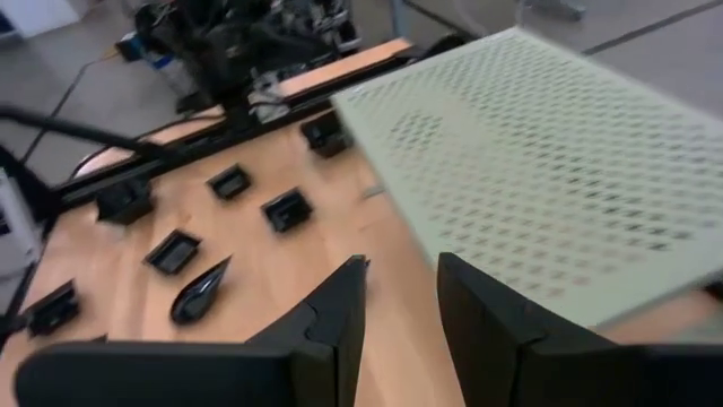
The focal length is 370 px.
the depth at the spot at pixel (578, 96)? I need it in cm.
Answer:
30.2 centimeters
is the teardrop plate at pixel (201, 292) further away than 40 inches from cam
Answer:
no
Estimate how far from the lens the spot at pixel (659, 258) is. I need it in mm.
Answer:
193 millimeters
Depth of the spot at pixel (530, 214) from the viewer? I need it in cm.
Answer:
23.2 centimeters
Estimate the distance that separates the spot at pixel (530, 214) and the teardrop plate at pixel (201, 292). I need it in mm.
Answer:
363 millimeters
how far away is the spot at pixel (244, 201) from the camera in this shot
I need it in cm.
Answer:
54.2 centimeters
